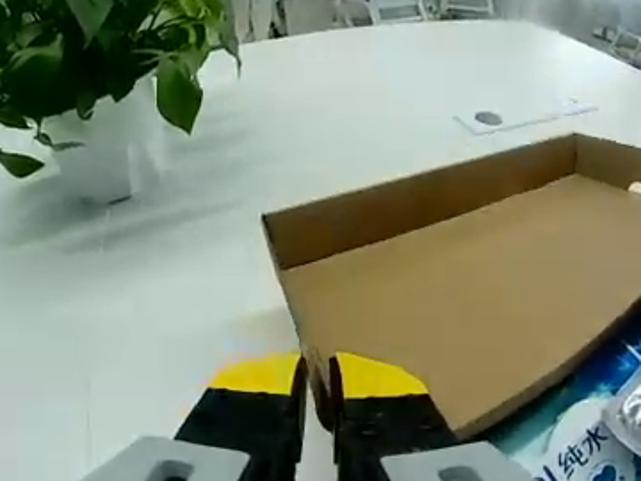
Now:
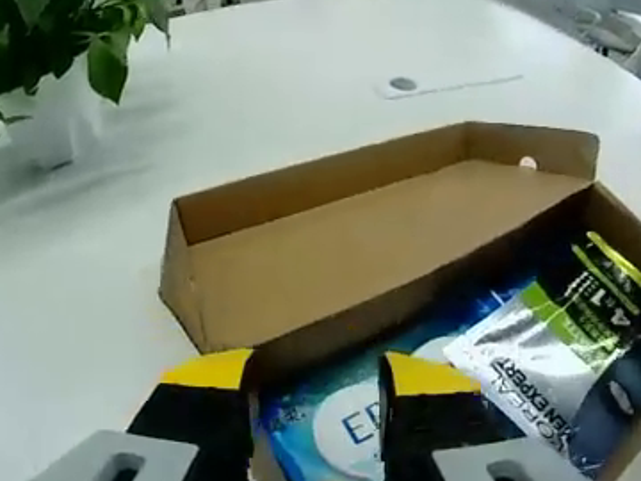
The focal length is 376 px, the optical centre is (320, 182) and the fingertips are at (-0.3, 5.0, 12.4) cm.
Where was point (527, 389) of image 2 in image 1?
out of view
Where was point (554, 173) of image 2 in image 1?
out of view
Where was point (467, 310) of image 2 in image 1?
[608, 367]
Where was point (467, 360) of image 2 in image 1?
[620, 421]
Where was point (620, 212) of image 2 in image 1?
out of view
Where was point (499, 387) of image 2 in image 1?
out of view
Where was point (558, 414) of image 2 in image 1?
out of view
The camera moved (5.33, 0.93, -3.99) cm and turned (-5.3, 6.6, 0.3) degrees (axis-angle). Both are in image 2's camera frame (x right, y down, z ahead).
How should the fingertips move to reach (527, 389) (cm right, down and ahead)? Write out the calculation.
In image 1: out of view, so can't triangulate
Depth: about 15.3 cm
Right of the camera: about 10.8 cm
Down from the camera: about 10.8 cm
From the fingertips = (right, down, depth) - fingertips = (10.8, 10.8, 15.3) - (-0.3, 5.0, 12.4) = (11.1, 5.8, 2.9) cm
Is that point where the fingertips would close? no
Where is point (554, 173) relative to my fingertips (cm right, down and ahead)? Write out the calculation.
In image 1: out of view, so can't triangulate
Depth: about 27.4 cm
Right of the camera: about 19.8 cm
Down from the camera: about -0.8 cm
From the fingertips = (right, down, depth) - fingertips = (19.8, -0.8, 27.4) - (-0.3, 5.0, 12.4) = (20.1, -5.8, 15.0) cm
Is that point where the fingertips would close? no
